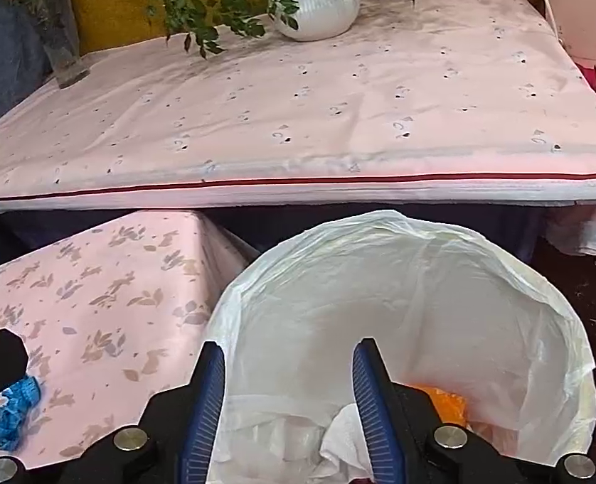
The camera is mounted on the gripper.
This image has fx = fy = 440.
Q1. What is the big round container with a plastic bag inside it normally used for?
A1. holding trash

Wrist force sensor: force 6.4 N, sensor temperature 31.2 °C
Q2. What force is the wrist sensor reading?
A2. The wrist sensor is reading a force of 6.4 N.

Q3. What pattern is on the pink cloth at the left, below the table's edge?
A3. a leaf pattern

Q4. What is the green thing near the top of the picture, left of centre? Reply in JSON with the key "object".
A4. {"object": "plant"}

Q5. Check: the spot at (528, 442) nearer than 100 mm to camera? Return JSON.
A5. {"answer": false}

